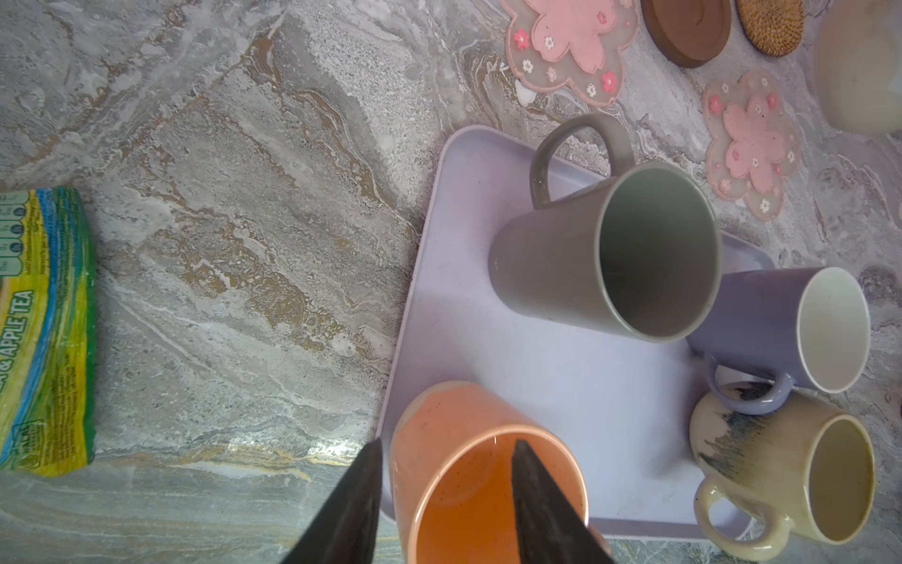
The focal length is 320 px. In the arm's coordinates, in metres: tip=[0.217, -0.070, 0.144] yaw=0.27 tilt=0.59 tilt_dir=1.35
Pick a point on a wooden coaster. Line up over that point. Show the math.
Wooden coaster: pixel (687, 24)
Where the gripper would land: (386, 363)
Error right in the picture ≈ 0.288 m
Error up in the picture ≈ 0.293 m
Picture right, in the arm's axes = (cos(yaw), sin(yaw)) = (cos(0.27), sin(0.27)) = (0.964, 0.267)
Picture up, in the arm's axes = (-sin(yaw), cos(yaw)) = (-0.267, 0.964)
Move = error right * picture right + error up * picture up = 0.288 * (0.964, 0.267) + 0.293 * (-0.267, 0.964) = (0.199, 0.359) m
Target = tip + move = (0.217, -0.070) + (0.199, 0.359) = (0.416, 0.289) m
Length of the move = sqrt(0.199^2 + 0.359^2) = 0.410 m
Lined up to begin with (within 0.02 m)? 0.410 >= 0.02, so no
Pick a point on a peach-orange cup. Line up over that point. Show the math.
Peach-orange cup: pixel (458, 429)
Where the gripper would land: (386, 363)
Error right in the picture ≈ 0.022 m
Error up in the picture ≈ -0.013 m
Picture right, in the arm's axes = (cos(yaw), sin(yaw)) = (cos(0.27), sin(0.27)) = (0.964, 0.267)
Picture up, in the arm's axes = (-sin(yaw), cos(yaw)) = (-0.267, 0.964)
Move = error right * picture right + error up * picture up = 0.022 * (0.964, 0.267) + (-0.013) * (-0.267, 0.964) = (0.025, -0.007) m
Target = tip + move = (0.217, -0.070) + (0.025, -0.007) = (0.242, -0.077) m
Length of the move = sqrt(0.025^2 + (-0.007)^2) = 0.026 m
Lined up to begin with (within 0.02 m)? 0.026 >= 0.02, so no
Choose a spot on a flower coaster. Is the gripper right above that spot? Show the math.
Flower coaster: pixel (568, 38)
Where the gripper would land: (386, 363)
Error right in the picture ≈ 0.155 m
Error up in the picture ≈ 0.256 m
Picture right, in the arm's axes = (cos(yaw), sin(yaw)) = (cos(0.27), sin(0.27)) = (0.964, 0.267)
Picture up, in the arm's axes = (-sin(yaw), cos(yaw)) = (-0.267, 0.964)
Move = error right * picture right + error up * picture up = 0.155 * (0.964, 0.267) + 0.256 * (-0.267, 0.964) = (0.081, 0.288) m
Target = tip + move = (0.217, -0.070) + (0.081, 0.288) = (0.298, 0.218) m
Length of the move = sqrt(0.081^2 + 0.288^2) = 0.299 m
Lined up (within 0.02 m)? 0.299 >= 0.02, so no
